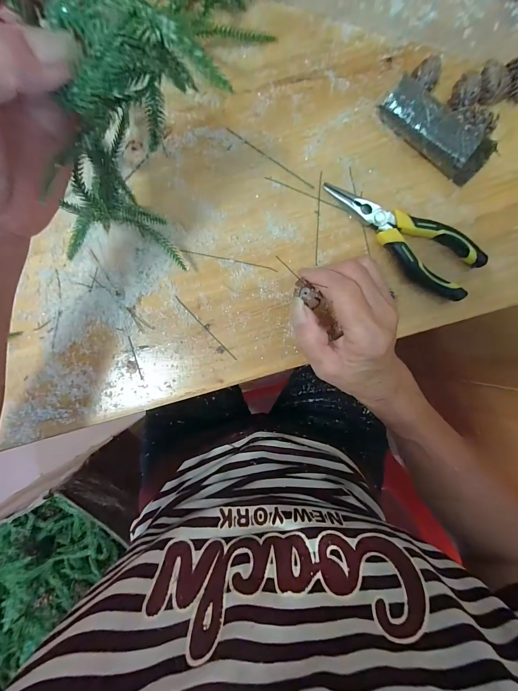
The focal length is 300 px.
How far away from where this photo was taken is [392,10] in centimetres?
28.0

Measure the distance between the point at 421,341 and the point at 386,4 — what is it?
578 millimetres

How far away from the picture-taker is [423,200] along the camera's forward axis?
0.950ft

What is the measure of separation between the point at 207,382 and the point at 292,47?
1.085 feet

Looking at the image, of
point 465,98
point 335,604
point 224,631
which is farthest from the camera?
point 465,98

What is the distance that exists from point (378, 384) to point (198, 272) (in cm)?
19.0

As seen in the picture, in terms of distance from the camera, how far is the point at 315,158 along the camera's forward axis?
0.940 feet

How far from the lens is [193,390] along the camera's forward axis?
289mm

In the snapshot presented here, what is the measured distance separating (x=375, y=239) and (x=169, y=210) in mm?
198

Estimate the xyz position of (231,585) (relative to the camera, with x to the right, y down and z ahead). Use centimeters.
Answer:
(-1.8, 15.8, 19.8)

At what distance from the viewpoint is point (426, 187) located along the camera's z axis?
0.950ft

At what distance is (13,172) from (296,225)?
0.21m

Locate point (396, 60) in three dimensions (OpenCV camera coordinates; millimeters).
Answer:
(132, -274, 288)

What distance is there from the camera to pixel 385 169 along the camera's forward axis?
0.29 meters

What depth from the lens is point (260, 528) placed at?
0.789 ft

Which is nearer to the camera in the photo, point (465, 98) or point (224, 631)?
point (224, 631)

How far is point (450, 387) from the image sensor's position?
2.179 feet

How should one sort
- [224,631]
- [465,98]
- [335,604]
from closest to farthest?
[224,631]
[335,604]
[465,98]

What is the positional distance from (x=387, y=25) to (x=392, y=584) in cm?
47.7

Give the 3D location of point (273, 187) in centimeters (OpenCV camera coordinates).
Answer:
(1.4, -15.1, 28.7)

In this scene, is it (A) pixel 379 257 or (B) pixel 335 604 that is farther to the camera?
(A) pixel 379 257

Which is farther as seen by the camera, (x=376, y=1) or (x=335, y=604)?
(x=376, y=1)

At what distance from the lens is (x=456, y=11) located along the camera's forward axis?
0.28 metres
